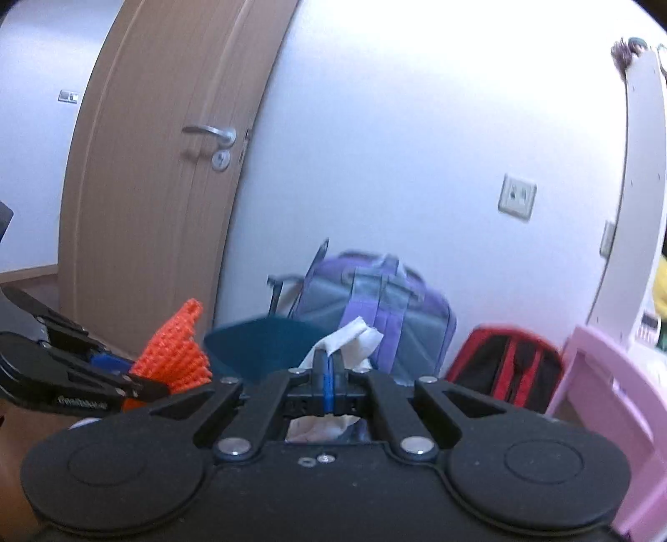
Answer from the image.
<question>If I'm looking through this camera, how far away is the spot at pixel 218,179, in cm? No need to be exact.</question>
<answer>The distance from the camera to the spot at pixel 218,179 is 77 cm.</answer>
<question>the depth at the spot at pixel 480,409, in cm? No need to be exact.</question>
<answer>In this image, the depth of the spot at pixel 480,409 is roughly 7 cm.</answer>
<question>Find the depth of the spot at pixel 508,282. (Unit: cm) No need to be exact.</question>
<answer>The distance between the lens and the spot at pixel 508,282 is 65 cm.</answer>
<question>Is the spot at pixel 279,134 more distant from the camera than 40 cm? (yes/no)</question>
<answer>Yes</answer>
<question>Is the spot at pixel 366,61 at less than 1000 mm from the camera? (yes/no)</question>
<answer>Yes</answer>
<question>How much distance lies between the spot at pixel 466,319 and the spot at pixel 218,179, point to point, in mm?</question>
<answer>The vector from the spot at pixel 466,319 to the spot at pixel 218,179 has a length of 731 mm.</answer>
